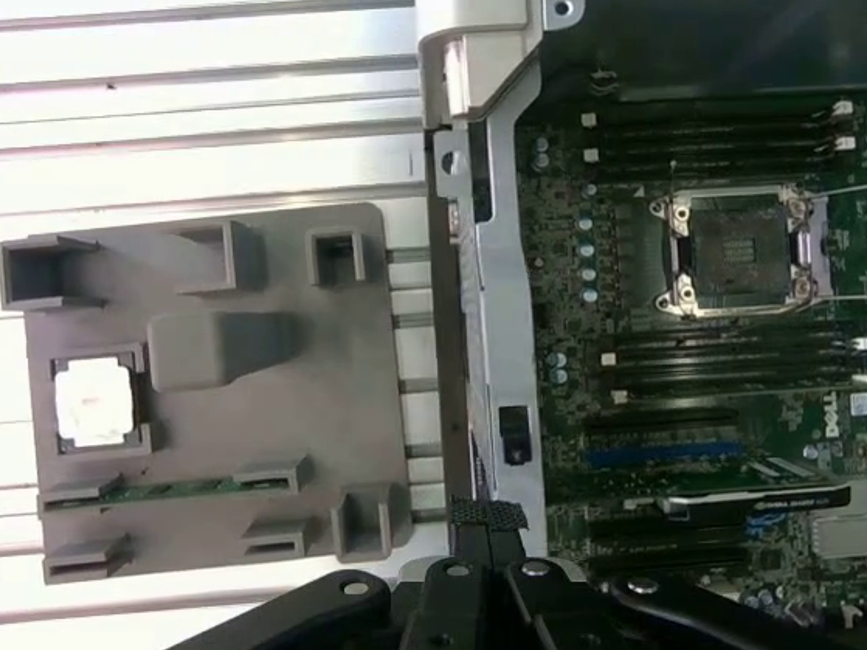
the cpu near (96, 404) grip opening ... 0.043 m
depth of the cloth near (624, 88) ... No cloth visible
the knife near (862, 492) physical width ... No knife in view
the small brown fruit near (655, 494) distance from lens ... No small brown fruit in this image
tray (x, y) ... (264, 439)
